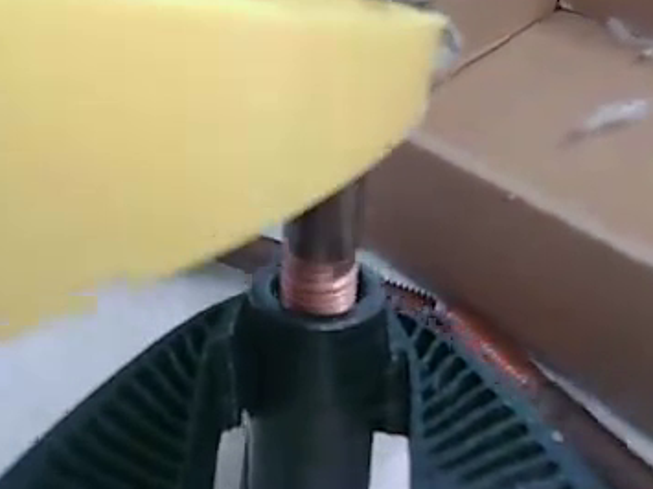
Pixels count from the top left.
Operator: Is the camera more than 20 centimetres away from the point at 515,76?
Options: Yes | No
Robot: Yes
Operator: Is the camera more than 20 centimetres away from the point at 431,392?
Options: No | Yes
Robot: No
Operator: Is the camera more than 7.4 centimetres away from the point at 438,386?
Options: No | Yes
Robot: Yes
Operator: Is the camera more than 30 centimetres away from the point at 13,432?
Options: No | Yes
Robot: No
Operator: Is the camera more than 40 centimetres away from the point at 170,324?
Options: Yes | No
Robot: No
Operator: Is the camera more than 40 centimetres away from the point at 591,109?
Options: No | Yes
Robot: No
